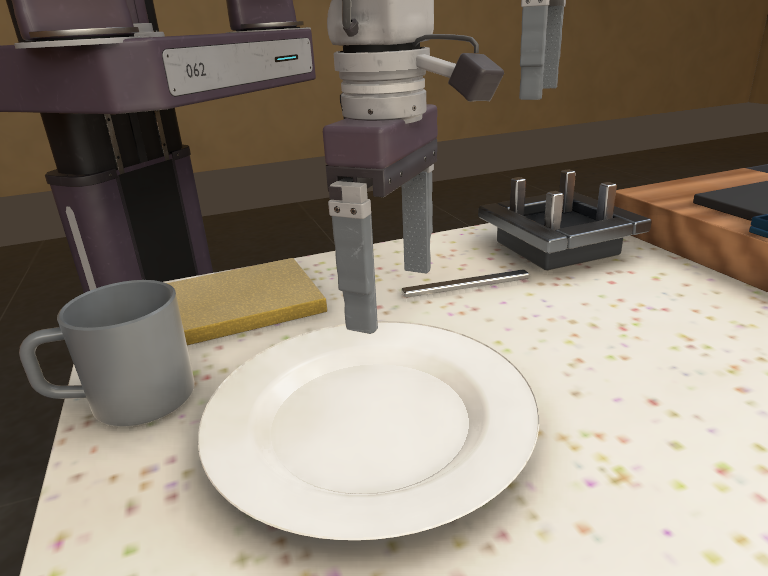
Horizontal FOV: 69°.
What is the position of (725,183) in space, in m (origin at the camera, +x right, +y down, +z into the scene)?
(0.500, -0.153, 0.813)

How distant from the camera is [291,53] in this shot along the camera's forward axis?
0.88 meters

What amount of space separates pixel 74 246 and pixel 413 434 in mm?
765

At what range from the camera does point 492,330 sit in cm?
57.2

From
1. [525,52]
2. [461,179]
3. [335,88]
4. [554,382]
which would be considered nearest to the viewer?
[554,382]

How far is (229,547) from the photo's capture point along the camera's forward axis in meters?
0.35

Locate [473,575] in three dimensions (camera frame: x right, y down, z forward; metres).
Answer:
(0.052, 0.166, 0.320)

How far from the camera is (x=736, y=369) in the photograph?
1.604ft

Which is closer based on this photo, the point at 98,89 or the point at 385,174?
the point at 385,174

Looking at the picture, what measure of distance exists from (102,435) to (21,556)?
1.18 metres

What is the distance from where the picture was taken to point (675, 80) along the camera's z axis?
6.36 m

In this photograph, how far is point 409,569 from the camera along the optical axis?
0.33 metres

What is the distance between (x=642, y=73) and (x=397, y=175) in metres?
6.84

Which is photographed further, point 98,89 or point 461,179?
point 461,179

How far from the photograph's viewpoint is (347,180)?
39.8 cm

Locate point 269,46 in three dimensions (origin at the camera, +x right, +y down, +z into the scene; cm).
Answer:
(-17.0, -35.9, 82.5)

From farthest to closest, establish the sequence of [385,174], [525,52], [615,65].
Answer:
[615,65] > [525,52] > [385,174]

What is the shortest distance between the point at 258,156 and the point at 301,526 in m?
5.03

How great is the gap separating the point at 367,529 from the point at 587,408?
0.718 feet

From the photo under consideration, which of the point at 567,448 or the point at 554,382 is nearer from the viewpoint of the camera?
the point at 567,448

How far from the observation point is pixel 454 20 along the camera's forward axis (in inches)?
204.95

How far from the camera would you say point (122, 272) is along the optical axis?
37.38 inches

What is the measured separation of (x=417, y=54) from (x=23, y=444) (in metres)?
1.83
